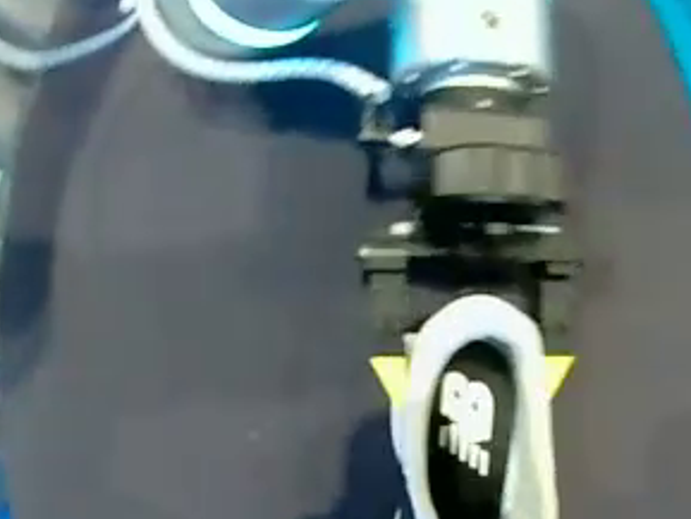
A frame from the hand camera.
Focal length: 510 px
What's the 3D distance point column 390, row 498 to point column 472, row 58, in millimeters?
278 mm
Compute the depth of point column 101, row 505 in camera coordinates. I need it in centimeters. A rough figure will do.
33 cm
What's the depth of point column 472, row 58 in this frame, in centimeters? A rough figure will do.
26 cm
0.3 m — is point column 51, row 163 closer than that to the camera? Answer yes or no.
no
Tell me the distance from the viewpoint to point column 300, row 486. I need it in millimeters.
315 mm
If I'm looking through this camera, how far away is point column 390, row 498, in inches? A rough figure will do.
12 in
